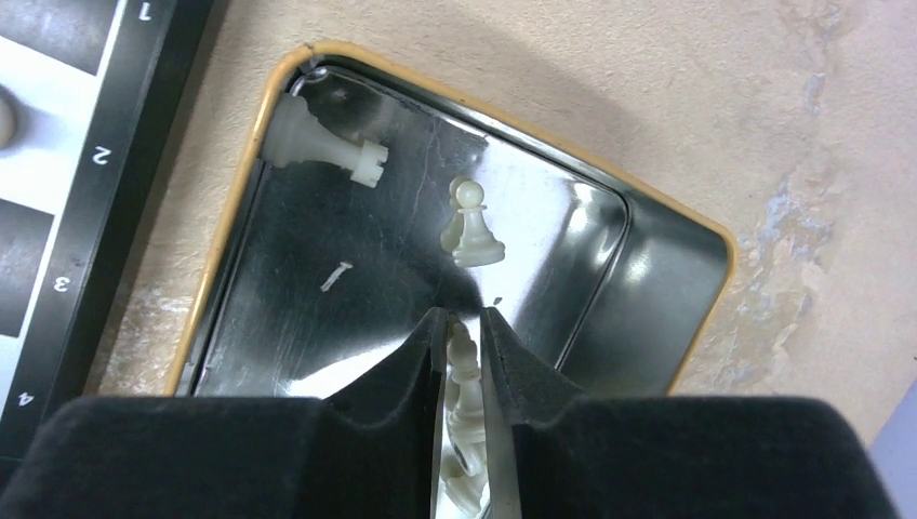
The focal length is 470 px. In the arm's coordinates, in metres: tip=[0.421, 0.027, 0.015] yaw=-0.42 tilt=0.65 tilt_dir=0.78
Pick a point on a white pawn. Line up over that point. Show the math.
White pawn: at (479, 251)
Where the gripper would land: (458, 309)
Gap right in the picture ≈ 0.004 m
Gap up in the picture ≈ 0.021 m
Picture right, in the arm's axes = (cos(yaw), sin(yaw)) = (cos(-0.42), sin(-0.42)) = (0.913, -0.408)
Picture up, in the arm's axes = (-sin(yaw), cos(yaw)) = (0.408, 0.913)
Move = gap right × picture right + gap up × picture up = 0.004 × (0.913, -0.408) + 0.021 × (0.408, 0.913) = (0.012, 0.018) m
Goal = tip + move = (0.421, 0.027) + (0.012, 0.018) = (0.433, 0.045) m
Length of the move = √(0.012² + 0.018²) = 0.022 m
Lined up to begin with (within 0.02 m)? 0.022 ≥ 0.02, so no
